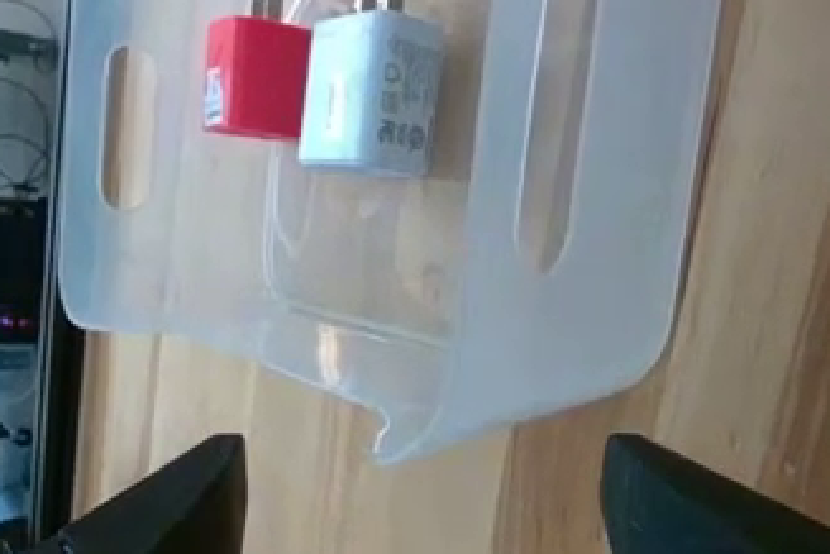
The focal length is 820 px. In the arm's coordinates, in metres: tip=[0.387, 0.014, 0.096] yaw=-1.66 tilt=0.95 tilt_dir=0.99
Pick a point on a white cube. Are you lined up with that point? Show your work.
White cube: pixel (368, 89)
Spot straight below the gripper: (795, 436)
Offset right in the image ~ -0.099 m
Offset up in the image ~ 0.095 m
Image right, in the arm's axes = (cos(yaw), sin(yaw)) = (cos(-1.66), sin(-1.66)) = (-0.089, -0.996)
Image up, in the arm's axes = (-sin(yaw), cos(yaw)) = (0.996, -0.089)
Move = offset right * image right + offset up * image up = -0.099 * (-0.089, -0.996) + 0.095 * (0.996, -0.089) = (0.103, 0.090) m
Goal = tip + move = (0.387, 0.014) + (0.103, 0.090) = (0.490, 0.104) m
Length of the move = sqrt(0.103**2 + 0.090**2) = 0.137 m
Lined up (within 0.02 m)? 0.137 >= 0.02, so no
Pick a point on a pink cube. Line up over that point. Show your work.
Pink cube: pixel (254, 77)
Spot straight below the gripper: (795, 436)
Offset right in the image ~ -0.162 m
Offset up in the image ~ 0.116 m
Image right, in the arm's axes = (cos(yaw), sin(yaw)) = (cos(-1.66), sin(-1.66)) = (-0.089, -0.996)
Image up, in the arm's axes = (-sin(yaw), cos(yaw)) = (0.996, -0.089)
Move = offset right * image right + offset up * image up = -0.162 * (-0.089, -0.996) + 0.116 * (0.996, -0.089) = (0.130, 0.151) m
Goal = tip + move = (0.387, 0.014) + (0.130, 0.151) = (0.517, 0.165) m
Length of the move = sqrt(0.130**2 + 0.151**2) = 0.199 m
Lined up already (within 0.02 m)? 0.199 >= 0.02, so no
